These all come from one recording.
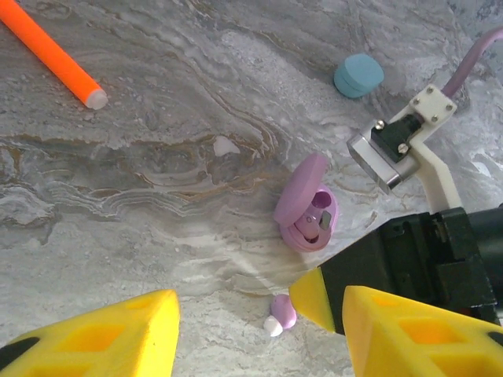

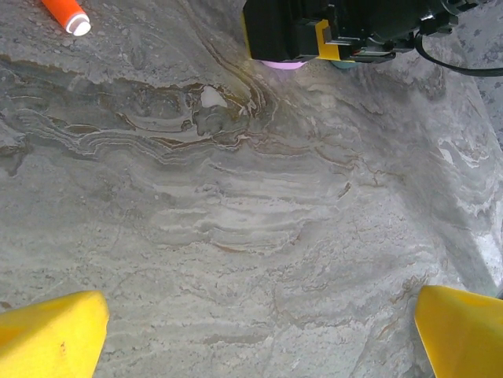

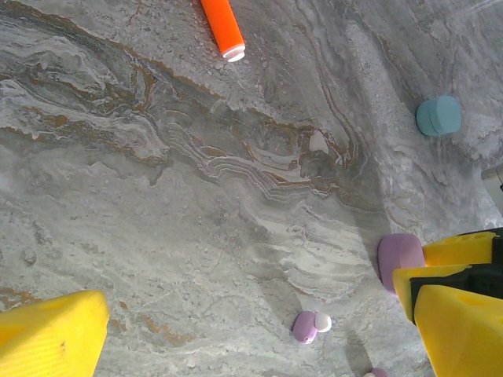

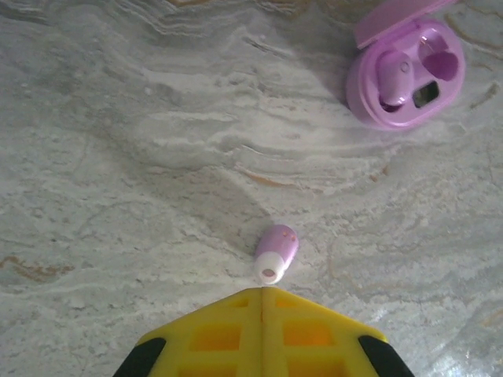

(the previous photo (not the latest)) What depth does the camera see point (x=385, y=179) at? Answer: 295 mm
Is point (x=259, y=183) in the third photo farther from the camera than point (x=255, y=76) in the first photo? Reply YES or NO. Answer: NO
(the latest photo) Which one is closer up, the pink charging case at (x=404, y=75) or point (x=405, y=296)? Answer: The pink charging case at (x=404, y=75)
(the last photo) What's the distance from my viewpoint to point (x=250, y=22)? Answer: 128 mm
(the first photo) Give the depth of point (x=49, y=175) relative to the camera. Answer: 182 mm
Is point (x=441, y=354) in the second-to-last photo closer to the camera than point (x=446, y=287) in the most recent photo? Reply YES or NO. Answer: YES
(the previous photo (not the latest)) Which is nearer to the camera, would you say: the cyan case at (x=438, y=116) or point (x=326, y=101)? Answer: Point (x=326, y=101)
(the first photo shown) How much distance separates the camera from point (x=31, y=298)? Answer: 157 mm
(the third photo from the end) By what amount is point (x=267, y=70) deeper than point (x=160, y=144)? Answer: 72 mm
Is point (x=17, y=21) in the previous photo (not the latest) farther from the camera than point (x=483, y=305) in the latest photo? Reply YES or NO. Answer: NO
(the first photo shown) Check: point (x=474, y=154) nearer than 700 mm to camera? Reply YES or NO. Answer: YES
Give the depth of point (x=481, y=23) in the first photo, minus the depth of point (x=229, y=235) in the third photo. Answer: 430 mm
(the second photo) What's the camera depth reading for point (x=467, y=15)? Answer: 632 mm
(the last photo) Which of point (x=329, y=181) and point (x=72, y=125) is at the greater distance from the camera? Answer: Point (x=329, y=181)
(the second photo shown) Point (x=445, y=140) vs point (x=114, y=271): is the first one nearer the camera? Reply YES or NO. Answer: NO
